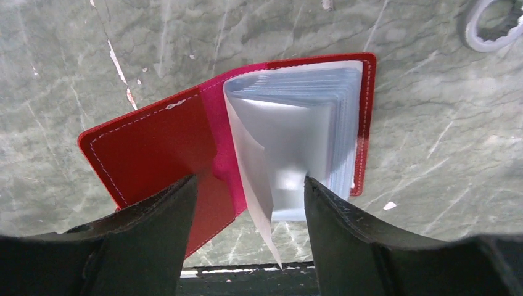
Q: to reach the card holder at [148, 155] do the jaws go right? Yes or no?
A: No.
